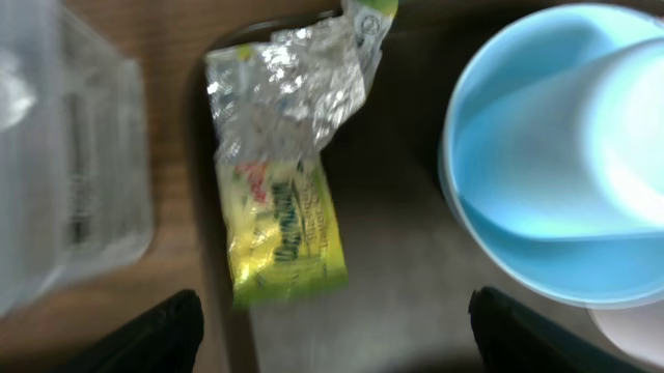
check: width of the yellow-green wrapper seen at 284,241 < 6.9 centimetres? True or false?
True
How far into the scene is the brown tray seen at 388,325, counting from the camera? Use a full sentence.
The brown tray seen at 388,325 appears at a camera distance of 17.7 centimetres.
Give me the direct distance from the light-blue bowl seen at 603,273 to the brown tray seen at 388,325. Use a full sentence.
The straight-line distance between the light-blue bowl seen at 603,273 and the brown tray seen at 388,325 is 9.9 centimetres.
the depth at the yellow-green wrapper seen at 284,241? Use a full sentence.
Looking through the camera, the yellow-green wrapper seen at 284,241 is about 16.8 centimetres away.
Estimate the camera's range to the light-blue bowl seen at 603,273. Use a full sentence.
The depth of the light-blue bowl seen at 603,273 is 13.9 centimetres.
